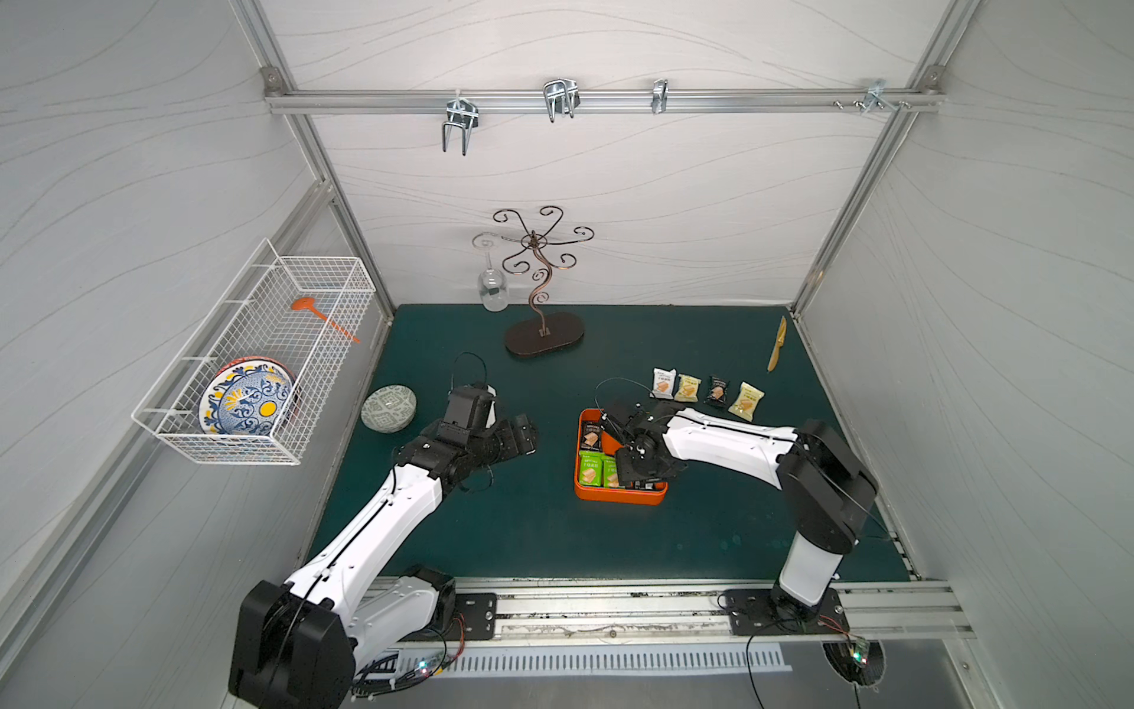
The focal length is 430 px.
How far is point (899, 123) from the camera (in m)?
0.860
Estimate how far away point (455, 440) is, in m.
0.626
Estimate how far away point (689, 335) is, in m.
1.171
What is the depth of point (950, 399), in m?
0.774
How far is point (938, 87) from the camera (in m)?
0.794
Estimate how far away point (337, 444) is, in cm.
101.4
